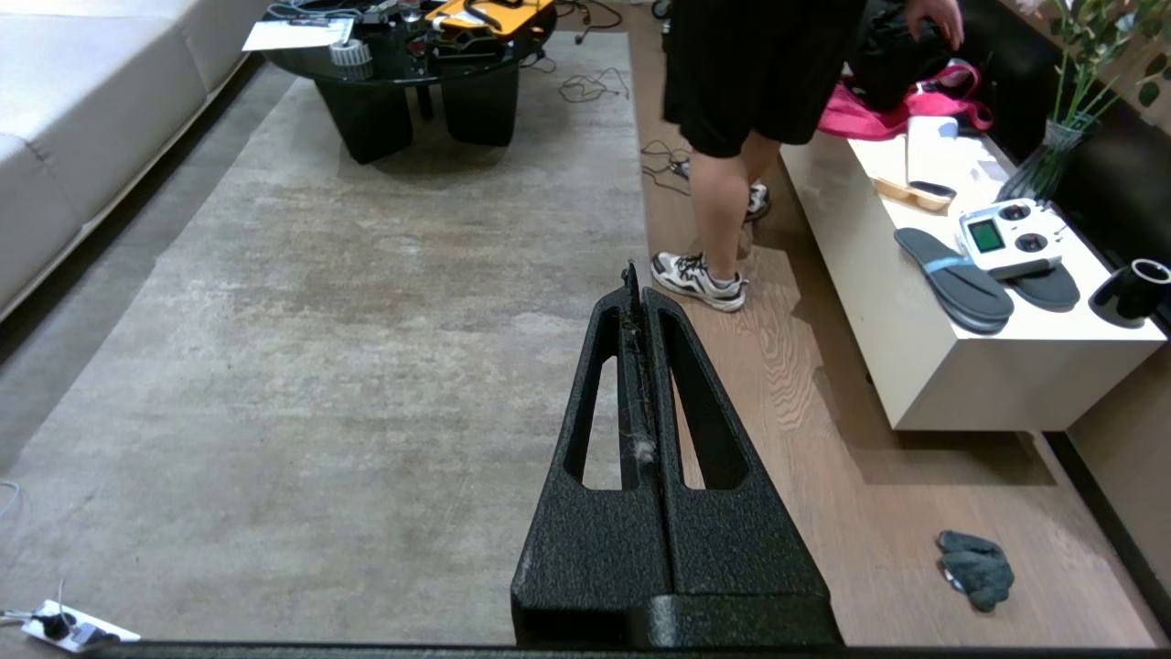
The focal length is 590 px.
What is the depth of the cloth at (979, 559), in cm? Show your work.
True size ≈ 11.8 cm
Edges: (952, 587), (996, 543)
Size in the image = √((996 − 952)² + (587 − 543)²) = 62 px
Depth = focal length × true size / size in the image = 590 × 11.8 / 62 = 112.3 cm
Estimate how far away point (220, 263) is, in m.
1.701
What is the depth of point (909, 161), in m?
1.292
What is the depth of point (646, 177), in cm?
203.7
